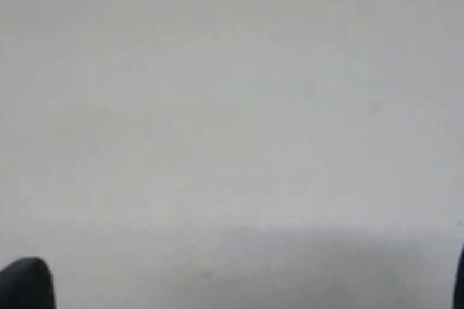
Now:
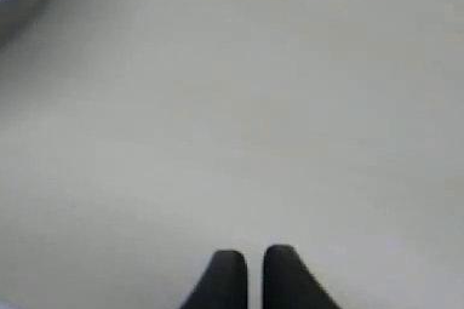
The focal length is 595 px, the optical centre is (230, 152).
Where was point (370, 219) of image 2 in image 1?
[27, 191]
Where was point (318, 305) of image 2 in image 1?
on the gripper
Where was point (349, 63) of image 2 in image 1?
out of view
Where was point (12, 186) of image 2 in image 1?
out of view
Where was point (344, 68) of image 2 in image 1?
out of view
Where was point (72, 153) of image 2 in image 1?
out of view
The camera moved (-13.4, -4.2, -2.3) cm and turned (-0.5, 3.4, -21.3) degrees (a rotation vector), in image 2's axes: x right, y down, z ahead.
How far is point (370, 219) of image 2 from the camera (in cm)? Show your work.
In image 1: (27, 191)
Lens distortion: small
Without the rotation = (27, 191) rotated by (0.5, -3.4, 21.3) degrees = (-12, 102)
Shift in x = -12 - 370 = -382 px
Pixels from centre = -12 - 230 = -242 px
Depth = (focal length * move right - pixels from centre * move ahead) / shift = (595 * (-13.4) - (-242) * (-2.3)) / (-382) = (-7973 - 556.6) / (-382) = -8529.6 / (-382) = 22.3 cm
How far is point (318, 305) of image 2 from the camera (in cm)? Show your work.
In image 1: it moves with the camera, so can't triangulate
Depth by eye: about 9.0 cm
